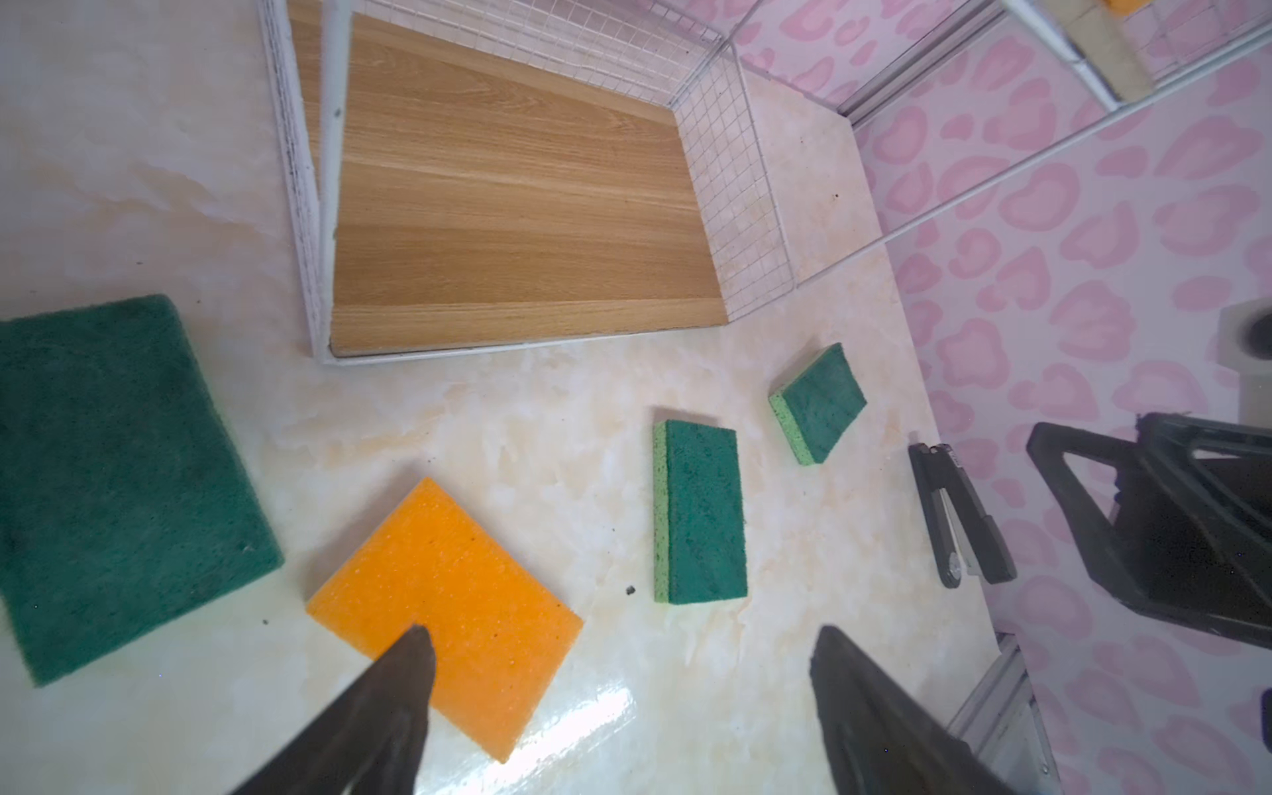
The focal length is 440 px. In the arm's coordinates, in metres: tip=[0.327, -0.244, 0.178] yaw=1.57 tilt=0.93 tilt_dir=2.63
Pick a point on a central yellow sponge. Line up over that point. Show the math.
Central yellow sponge: pixel (430, 572)
Spot straight below the gripper: (437, 595)
Gap right in the image ≈ -0.005 m
Gap up in the image ≈ 0.010 m
Image right, in the arm's axes = (cos(yaw), sin(yaw)) = (cos(1.57), sin(1.57)) = (0.001, 1.000)
Image up, in the arm's axes = (-sin(yaw), cos(yaw)) = (-1.000, 0.001)
Move = gap right × image right + gap up × image up = -0.005 × (0.001, 1.000) + 0.010 × (-1.000, 0.001) = (-0.010, -0.005) m
Goal = tip + move = (0.327, -0.244) + (-0.010, -0.005) = (0.317, -0.249) m
Distance to move = √((-0.010)² + (-0.005)²) = 0.011 m
Lined up before moving (within 0.02 m)? 0.011 < 0.02, so yes
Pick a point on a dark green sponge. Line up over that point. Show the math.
Dark green sponge: pixel (819, 404)
Spot straight below the gripper: (437, 595)
Gap right in the image ≈ 0.323 m
Gap up in the image ≈ 0.140 m
Image right, in the arm's axes = (cos(yaw), sin(yaw)) = (cos(1.57), sin(1.57)) = (0.001, 1.000)
Image up, in the arm's axes = (-sin(yaw), cos(yaw)) = (-1.000, 0.001)
Move = gap right × image right + gap up × image up = 0.323 × (0.001, 1.000) + 0.140 × (-1.000, 0.001) = (-0.140, 0.323) m
Goal = tip + move = (0.327, -0.244) + (-0.140, 0.323) = (0.187, 0.079) m
Distance to move = √((-0.140)² + 0.323²) = 0.352 m
Lined up before moving (within 0.02 m)? 0.352 ≥ 0.02, so no
